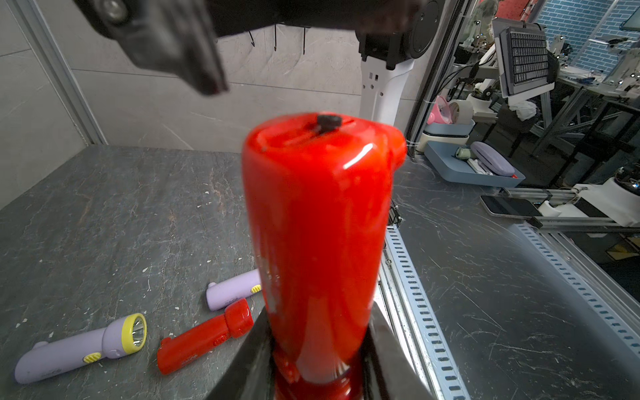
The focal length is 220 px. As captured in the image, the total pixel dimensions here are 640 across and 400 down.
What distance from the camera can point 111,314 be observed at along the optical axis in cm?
34.6

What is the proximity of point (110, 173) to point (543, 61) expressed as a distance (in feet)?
4.041

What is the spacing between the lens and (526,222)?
59.8cm

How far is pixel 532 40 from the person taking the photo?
2.000ft

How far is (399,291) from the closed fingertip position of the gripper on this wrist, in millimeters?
380

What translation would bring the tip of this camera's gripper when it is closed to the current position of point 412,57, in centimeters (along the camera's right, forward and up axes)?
(11.7, 18.8, 20.8)

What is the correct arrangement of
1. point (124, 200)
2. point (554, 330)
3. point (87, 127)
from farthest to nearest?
point (87, 127)
point (124, 200)
point (554, 330)

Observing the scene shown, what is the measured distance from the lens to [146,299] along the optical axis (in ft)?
1.200

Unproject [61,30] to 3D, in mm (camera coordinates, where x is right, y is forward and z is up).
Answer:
(-624, 538, 362)

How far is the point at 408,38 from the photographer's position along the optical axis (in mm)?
259

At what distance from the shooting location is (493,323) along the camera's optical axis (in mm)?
393

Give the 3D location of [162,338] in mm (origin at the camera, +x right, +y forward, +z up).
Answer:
(-233, 331, -204)

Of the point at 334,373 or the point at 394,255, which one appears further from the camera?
the point at 394,255

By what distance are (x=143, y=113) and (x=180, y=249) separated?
0.476 m

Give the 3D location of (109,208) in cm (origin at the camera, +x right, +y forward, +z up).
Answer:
(-46.5, 49.3, -3.7)

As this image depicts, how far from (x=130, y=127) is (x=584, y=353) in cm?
115.8

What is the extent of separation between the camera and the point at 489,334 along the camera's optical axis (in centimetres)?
37.8

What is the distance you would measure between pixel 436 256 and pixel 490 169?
0.415m

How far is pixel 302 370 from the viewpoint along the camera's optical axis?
63 mm

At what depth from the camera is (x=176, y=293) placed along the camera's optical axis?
1.237ft

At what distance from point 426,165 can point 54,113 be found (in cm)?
106.4

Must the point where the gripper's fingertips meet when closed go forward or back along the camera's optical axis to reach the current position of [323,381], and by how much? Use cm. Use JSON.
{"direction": "back", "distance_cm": 3.4}

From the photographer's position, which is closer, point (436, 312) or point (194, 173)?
point (436, 312)

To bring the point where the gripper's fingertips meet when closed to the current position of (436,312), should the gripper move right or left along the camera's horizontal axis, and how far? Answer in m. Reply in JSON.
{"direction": "right", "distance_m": 0.208}

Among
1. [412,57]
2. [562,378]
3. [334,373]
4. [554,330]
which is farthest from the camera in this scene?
[554,330]

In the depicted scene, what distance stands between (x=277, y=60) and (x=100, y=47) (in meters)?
0.443
